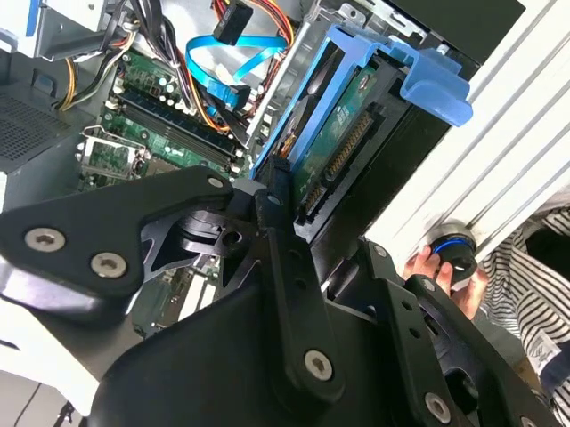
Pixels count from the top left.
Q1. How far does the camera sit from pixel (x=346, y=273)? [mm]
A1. 123 millimeters.

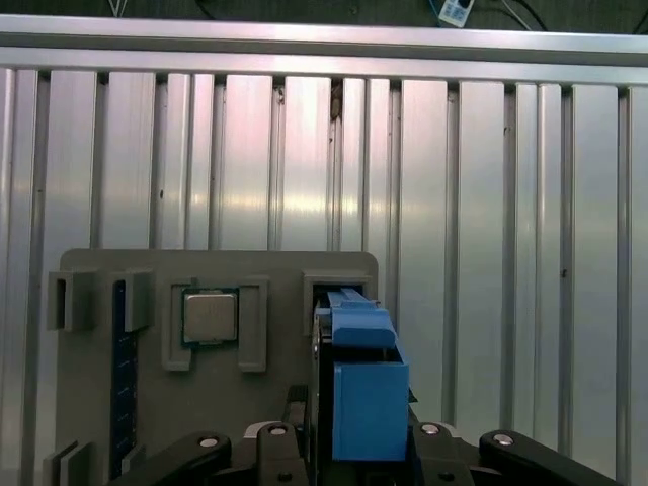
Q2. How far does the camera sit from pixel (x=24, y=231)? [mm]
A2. 269 millimeters.

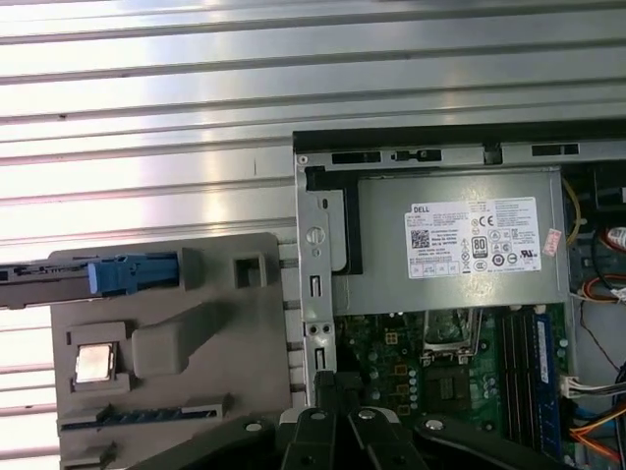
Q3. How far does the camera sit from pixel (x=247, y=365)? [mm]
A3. 365 millimeters.

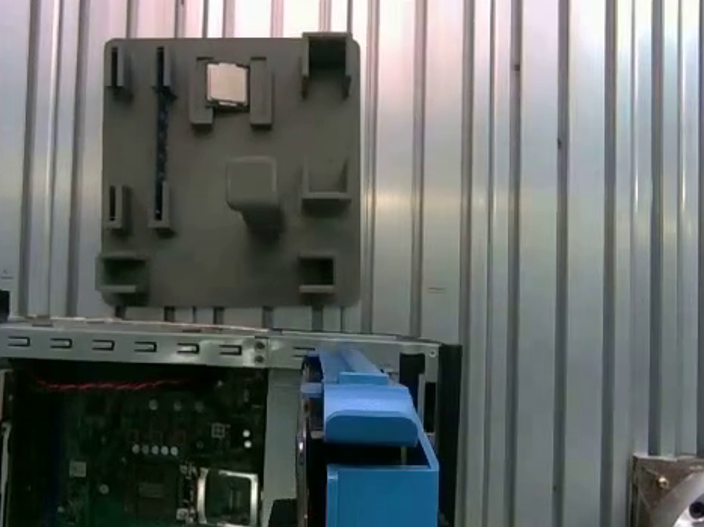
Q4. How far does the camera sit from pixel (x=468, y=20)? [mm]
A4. 519 millimeters.

